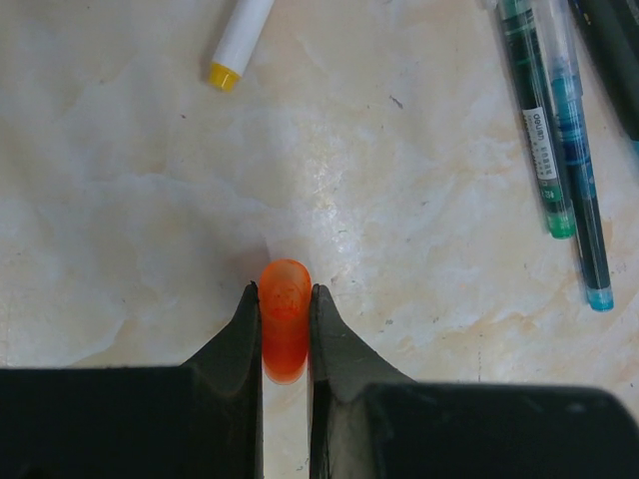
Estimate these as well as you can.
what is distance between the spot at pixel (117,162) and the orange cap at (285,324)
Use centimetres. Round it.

7 cm

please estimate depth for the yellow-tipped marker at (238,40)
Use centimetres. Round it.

12 cm

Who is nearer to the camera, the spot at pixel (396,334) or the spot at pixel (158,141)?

the spot at pixel (158,141)

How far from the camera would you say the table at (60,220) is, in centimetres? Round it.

12 cm

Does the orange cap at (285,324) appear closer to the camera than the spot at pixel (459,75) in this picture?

yes

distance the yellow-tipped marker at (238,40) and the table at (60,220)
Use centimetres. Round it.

8 cm

